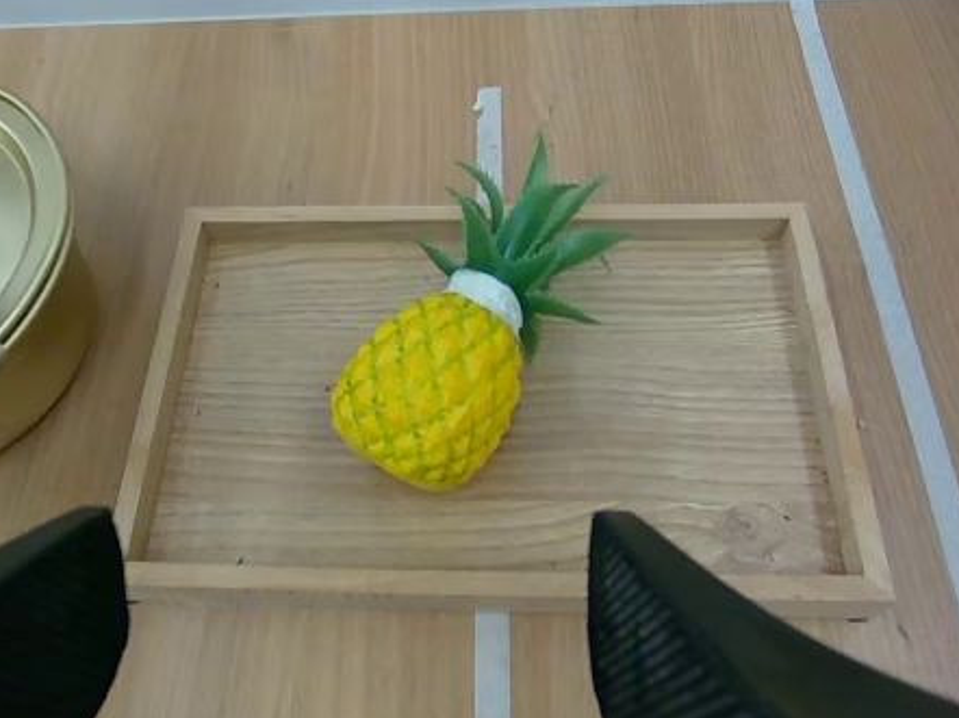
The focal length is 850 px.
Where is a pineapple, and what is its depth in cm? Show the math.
Pixel: (428, 395)
Edges: (395, 474), (558, 185)
Size in pixels = √((558 - 395)² + (474 - 185)²) = 332 px
True size ≈ 11.3 cm
Distance = focal length · true size / size in pixels = 850 · 11.3 / 332 = 28.9 cm
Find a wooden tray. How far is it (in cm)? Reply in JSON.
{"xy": [697, 413], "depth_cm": 31.8}
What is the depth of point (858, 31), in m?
0.426
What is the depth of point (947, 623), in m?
0.283
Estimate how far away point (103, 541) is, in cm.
11.1
